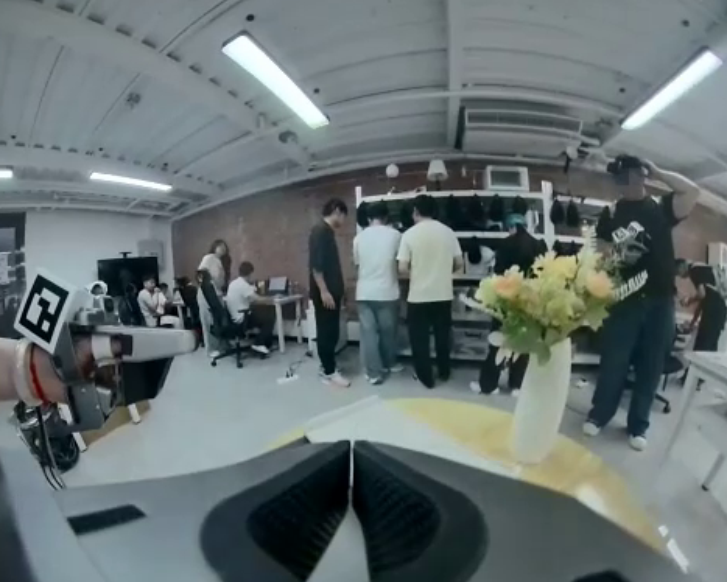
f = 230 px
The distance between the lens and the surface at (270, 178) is 3766 mm.
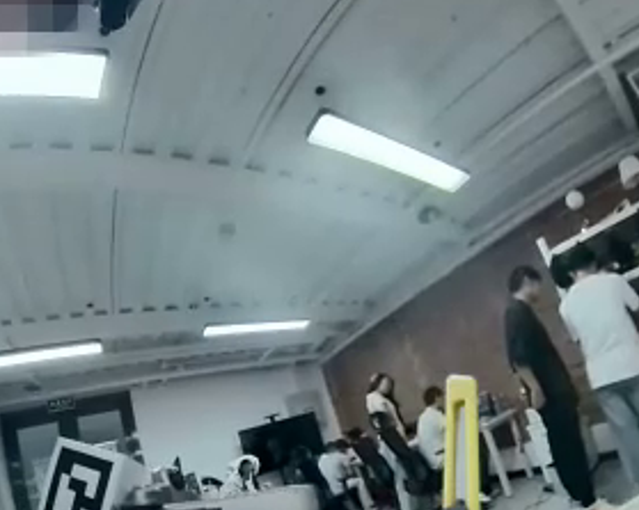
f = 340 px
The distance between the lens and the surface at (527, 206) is 3222 mm.
